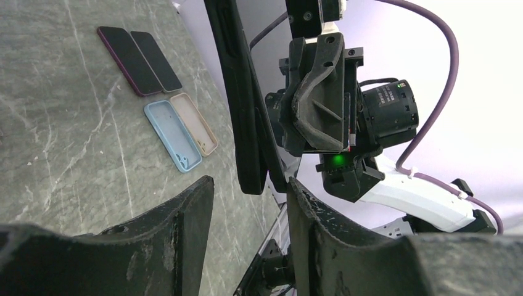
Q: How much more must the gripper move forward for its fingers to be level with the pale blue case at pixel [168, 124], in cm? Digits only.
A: 30.2
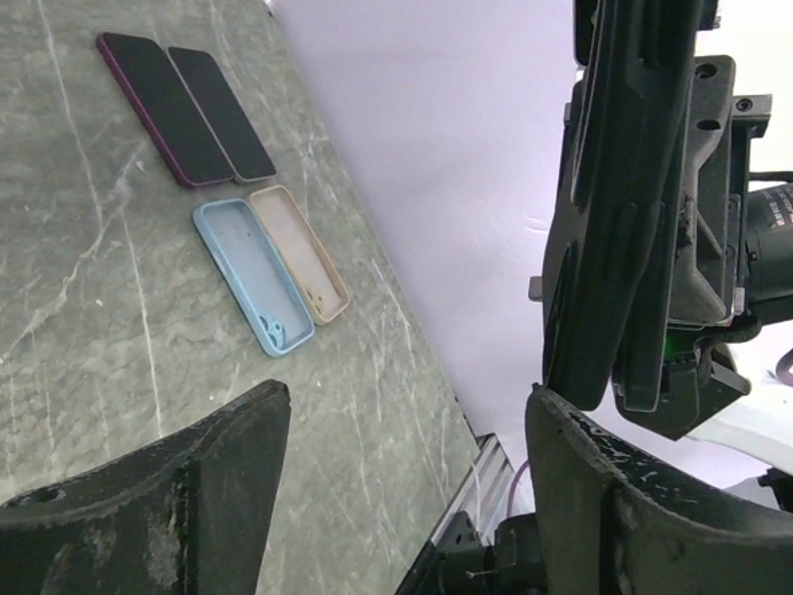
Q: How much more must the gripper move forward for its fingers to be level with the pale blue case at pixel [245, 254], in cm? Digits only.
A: 31.3
